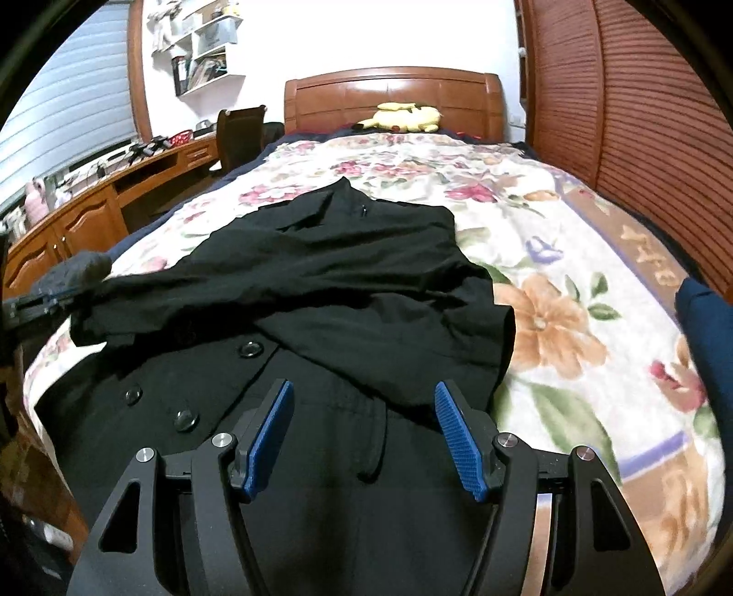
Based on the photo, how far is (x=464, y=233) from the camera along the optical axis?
413 mm

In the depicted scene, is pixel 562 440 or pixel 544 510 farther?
pixel 562 440

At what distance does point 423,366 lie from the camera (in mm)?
197

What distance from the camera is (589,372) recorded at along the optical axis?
196mm

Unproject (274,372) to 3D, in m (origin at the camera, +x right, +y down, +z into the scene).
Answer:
(-0.070, 0.049, 0.219)

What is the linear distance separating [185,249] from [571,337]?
2.077 feet

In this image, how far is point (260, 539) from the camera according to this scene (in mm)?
111

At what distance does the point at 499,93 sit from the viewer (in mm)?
1341

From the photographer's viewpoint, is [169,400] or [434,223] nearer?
[169,400]

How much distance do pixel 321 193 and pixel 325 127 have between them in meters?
1.365

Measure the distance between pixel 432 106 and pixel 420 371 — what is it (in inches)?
72.93

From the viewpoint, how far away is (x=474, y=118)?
4.796 ft

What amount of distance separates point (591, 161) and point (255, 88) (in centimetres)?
198.3

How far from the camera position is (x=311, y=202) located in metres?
0.527

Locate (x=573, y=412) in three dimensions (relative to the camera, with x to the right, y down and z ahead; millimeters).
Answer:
(158, 77, 167)

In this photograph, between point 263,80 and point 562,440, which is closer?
point 562,440

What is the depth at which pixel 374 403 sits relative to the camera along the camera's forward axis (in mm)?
192

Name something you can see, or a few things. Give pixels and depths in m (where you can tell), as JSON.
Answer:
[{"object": "yellow plush toy", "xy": [406, 117], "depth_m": 1.386}, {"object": "floral blanket", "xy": [573, 321], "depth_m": 0.251}, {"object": "desk", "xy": [92, 216]}]
